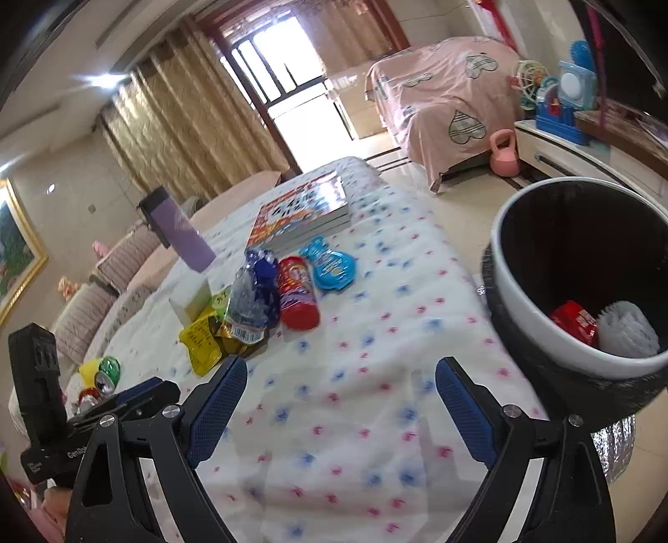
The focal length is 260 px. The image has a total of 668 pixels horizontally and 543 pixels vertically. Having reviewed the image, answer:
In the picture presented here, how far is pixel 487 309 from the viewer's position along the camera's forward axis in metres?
0.16

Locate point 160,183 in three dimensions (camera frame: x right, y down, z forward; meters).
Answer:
(-1.848, -1.064, 2.023)

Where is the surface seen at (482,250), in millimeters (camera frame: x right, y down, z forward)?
(524, -132, 837)

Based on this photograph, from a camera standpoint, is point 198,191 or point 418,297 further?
point 198,191

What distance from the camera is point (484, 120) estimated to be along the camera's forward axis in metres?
0.94

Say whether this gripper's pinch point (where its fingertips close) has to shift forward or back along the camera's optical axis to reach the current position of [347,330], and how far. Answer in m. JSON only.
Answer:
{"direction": "forward", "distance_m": 0.078}

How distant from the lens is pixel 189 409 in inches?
2.70

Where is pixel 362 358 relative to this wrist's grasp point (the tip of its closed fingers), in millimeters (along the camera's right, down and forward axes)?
(15, 15, 50)

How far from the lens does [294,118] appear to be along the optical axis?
2.98 metres

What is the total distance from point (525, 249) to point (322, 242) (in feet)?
0.76

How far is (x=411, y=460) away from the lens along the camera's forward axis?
0.11m

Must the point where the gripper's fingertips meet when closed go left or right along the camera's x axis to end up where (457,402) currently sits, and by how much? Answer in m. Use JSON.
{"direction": "right", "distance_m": 0.044}

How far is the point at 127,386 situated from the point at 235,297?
0.32 m

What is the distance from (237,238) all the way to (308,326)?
357 millimetres

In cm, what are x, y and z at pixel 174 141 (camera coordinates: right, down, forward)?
(-154.5, -135.7, 175.7)

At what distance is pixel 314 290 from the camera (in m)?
0.26

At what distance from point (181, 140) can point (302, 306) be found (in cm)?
250.9

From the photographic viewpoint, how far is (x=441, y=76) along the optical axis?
998mm

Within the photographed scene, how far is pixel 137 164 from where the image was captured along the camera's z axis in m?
1.84

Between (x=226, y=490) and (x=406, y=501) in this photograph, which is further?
(x=226, y=490)

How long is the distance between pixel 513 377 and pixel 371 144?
3.08 m

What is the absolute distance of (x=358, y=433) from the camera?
14.0 cm

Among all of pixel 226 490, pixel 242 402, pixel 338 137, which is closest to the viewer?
pixel 226 490

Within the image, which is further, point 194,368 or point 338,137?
point 338,137

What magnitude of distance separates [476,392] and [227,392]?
9.4 centimetres

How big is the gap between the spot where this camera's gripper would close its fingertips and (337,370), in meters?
0.06

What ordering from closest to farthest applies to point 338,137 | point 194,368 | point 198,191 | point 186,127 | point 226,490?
point 226,490 → point 194,368 → point 186,127 → point 198,191 → point 338,137
